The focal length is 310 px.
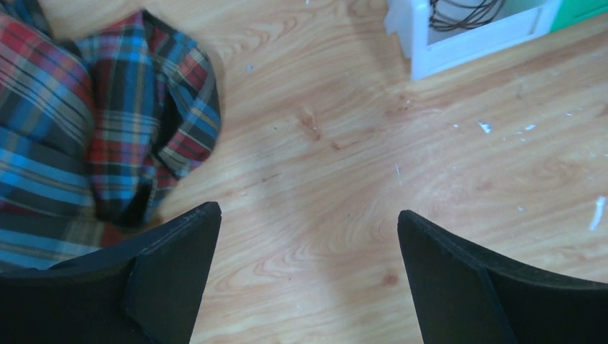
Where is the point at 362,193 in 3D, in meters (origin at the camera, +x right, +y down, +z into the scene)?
(0.051, 0.018, 0.300)

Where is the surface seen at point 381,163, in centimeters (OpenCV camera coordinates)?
(6.9, -1.2, 29.8)

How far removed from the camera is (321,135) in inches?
11.74

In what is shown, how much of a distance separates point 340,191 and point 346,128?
6.1 centimetres

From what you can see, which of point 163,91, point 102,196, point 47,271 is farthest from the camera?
point 163,91

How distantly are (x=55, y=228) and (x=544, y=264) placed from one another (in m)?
0.413

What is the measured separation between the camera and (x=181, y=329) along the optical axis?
0.109 m

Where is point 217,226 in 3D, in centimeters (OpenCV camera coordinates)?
(-4.4, 2.5, 14.8)

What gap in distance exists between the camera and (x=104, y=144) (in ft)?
0.796

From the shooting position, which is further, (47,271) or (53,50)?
(53,50)

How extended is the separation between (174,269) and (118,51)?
0.741 ft

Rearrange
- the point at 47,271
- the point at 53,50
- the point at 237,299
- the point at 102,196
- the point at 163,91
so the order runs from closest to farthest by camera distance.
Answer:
the point at 47,271 < the point at 53,50 < the point at 102,196 < the point at 163,91 < the point at 237,299

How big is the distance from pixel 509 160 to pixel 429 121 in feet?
0.282

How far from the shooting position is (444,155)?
296mm

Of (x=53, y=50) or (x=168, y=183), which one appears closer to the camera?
(x=53, y=50)

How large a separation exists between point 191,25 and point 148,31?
0.042 m

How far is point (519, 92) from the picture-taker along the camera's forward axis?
291mm

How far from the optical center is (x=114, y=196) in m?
0.252

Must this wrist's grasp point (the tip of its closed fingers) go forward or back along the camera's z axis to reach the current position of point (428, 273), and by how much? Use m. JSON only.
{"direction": "back", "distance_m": 0.040}

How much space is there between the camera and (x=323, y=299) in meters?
0.307

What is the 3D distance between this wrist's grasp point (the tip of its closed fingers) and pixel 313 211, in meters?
0.154

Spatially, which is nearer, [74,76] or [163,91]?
[74,76]

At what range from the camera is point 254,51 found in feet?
0.969

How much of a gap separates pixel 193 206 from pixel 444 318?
0.262m

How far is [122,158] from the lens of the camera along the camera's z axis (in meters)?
0.248

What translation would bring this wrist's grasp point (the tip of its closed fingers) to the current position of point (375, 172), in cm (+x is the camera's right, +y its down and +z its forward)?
(6.4, -2.1, 15.0)

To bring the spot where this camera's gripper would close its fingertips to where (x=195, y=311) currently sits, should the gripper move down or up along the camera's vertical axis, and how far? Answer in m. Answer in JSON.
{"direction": "down", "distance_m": 0.036}
